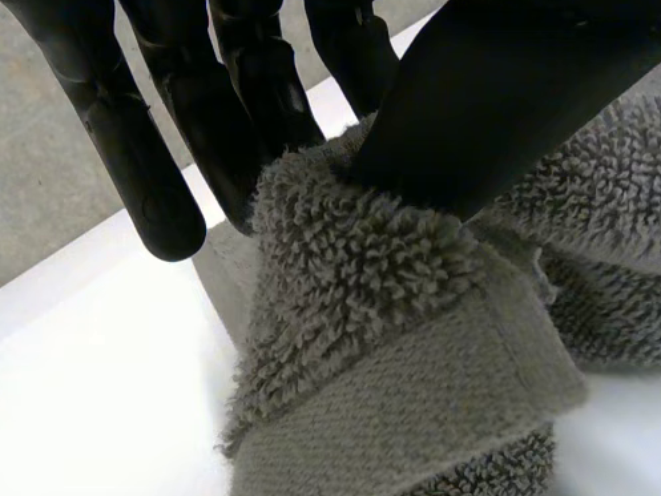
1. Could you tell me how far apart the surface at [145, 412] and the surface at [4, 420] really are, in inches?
4.9 in
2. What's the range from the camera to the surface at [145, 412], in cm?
24.5 cm
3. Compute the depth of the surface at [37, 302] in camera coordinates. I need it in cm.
45.0 cm
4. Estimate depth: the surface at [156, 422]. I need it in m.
0.235 m
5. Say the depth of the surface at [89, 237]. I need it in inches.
21.0 in
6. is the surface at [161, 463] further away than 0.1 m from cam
yes
